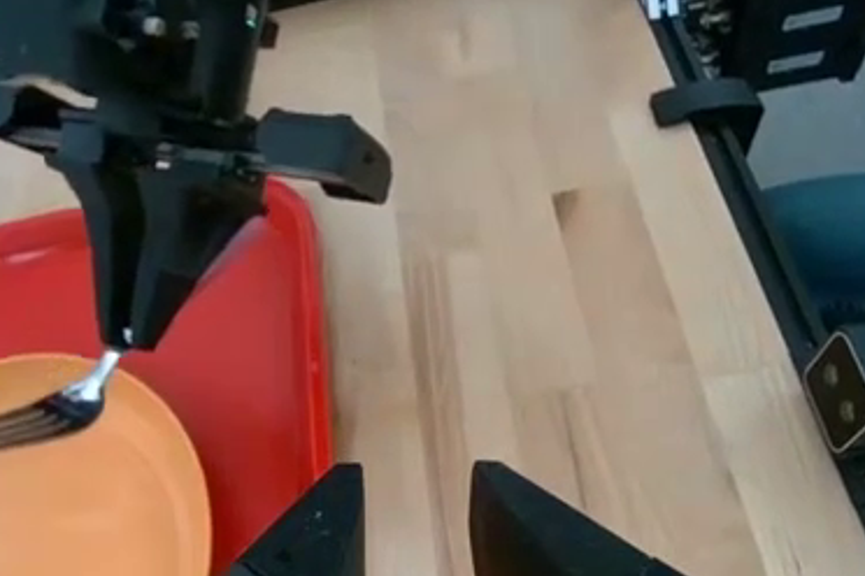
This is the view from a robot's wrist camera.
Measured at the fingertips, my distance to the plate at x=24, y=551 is 351 mm.
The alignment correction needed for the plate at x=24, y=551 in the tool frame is 184 mm left and 170 mm down.
